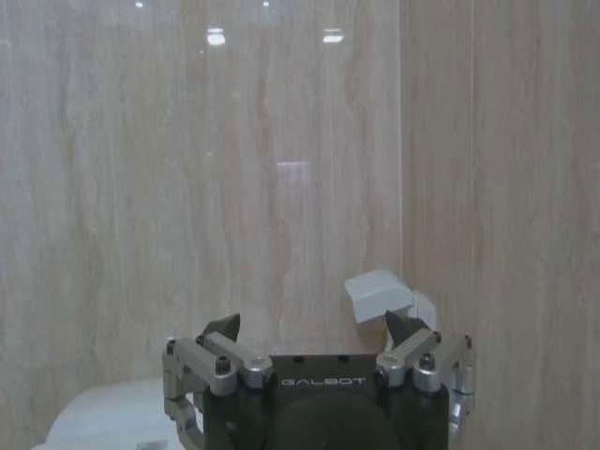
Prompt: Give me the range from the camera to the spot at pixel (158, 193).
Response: 55.9 cm

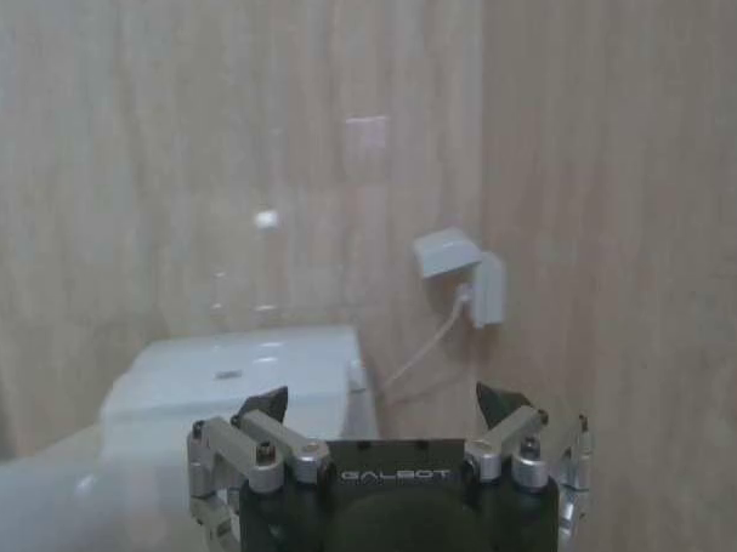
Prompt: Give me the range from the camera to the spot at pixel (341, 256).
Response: 74.9 cm

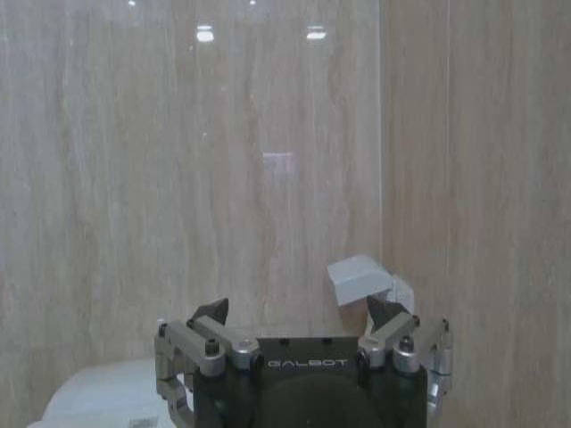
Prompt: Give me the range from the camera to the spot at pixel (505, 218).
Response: 30.6 cm

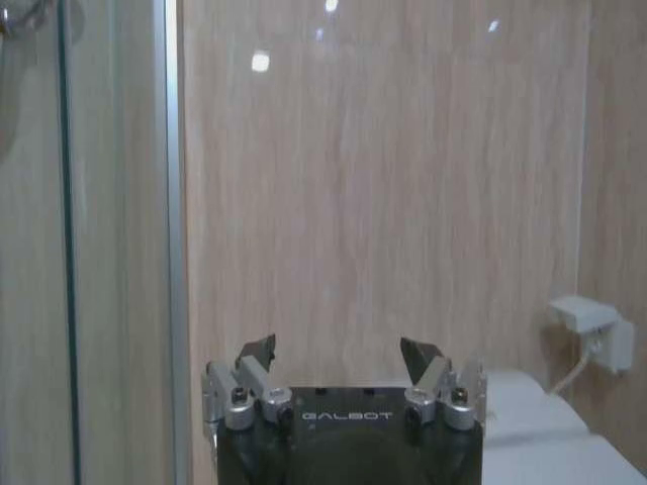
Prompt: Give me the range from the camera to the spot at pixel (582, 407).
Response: 96.5 cm

